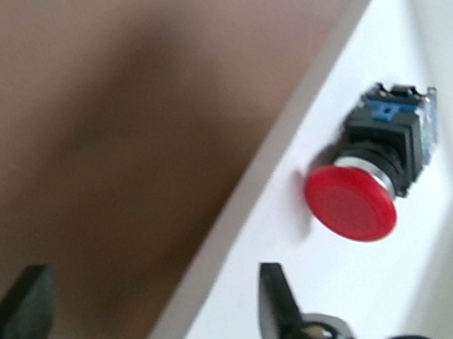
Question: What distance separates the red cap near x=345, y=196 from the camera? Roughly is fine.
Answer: 8in

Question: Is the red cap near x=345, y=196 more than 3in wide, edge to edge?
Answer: no

